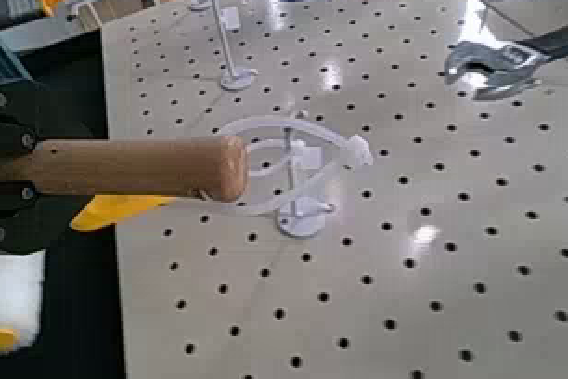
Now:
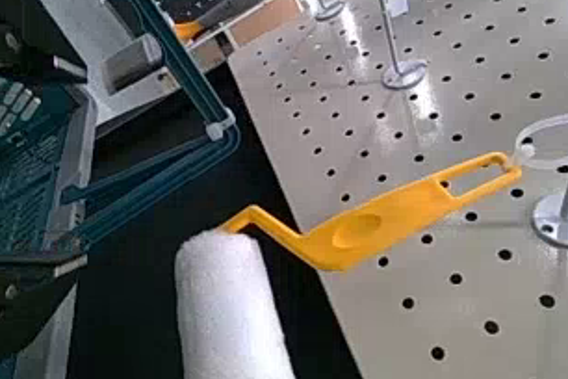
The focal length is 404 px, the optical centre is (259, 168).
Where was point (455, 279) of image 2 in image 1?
[214, 251]
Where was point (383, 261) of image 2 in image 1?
[167, 232]
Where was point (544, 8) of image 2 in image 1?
[352, 48]
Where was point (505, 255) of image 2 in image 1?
[253, 237]
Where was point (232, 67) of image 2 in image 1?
[104, 37]
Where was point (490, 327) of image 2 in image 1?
[224, 289]
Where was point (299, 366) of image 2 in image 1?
[83, 310]
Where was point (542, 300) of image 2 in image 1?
[263, 271]
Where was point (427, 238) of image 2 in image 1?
[205, 218]
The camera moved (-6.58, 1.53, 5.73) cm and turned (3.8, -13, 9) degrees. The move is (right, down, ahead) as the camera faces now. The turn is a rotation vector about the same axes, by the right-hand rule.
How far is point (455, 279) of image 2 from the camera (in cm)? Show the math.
Same point in image 1: (214, 251)
Lens distortion: small
With the camera's turn undone = (214, 251) rotated by (-3.8, 13, -9) degrees = (322, 279)
Parallax in x = 322 - 455 = -133 px
Pixels from centre = 322 - 259 = 63 px
Depth = (focal length × move right - pixels from centre × move ahead) / parallax = (404 × (-6.58) - 63 × 5.73) / (-133) = (-2658.32 - 360.99) / (-133) = -3019.31 / (-133) = 22.7 cm
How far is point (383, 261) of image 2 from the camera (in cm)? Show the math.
Same point in image 1: (167, 232)
Lens distortion: small
With the camera's turn undone = (167, 232) rotated by (-3.8, 13, -9) degrees = (272, 264)
Parallax in x = 272 - 383 = -111 px
Pixels from centre = 272 - 259 = 13 px
Depth = (focal length × move right - pixels from centre × move ahead) / parallax = (404 × (-6.58) - 13 × 5.73) / (-111) = (-2658.32 - 74.49) / (-111) = -2732.81 / (-111) = 24.6 cm
